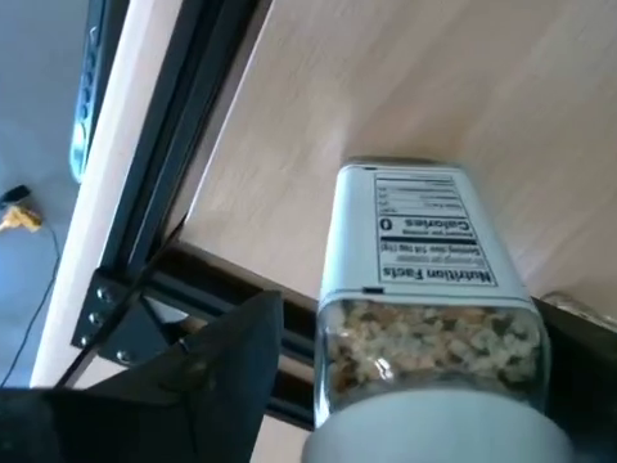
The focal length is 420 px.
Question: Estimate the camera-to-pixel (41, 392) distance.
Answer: 3.8 centimeters

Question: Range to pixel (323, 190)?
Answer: 14.8 centimeters

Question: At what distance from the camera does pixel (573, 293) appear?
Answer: 15.6 centimeters

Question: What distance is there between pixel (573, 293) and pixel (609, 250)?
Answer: 2.3 centimeters

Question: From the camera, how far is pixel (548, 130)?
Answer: 12.4 centimeters

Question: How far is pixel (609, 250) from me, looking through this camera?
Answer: 14.4 centimeters

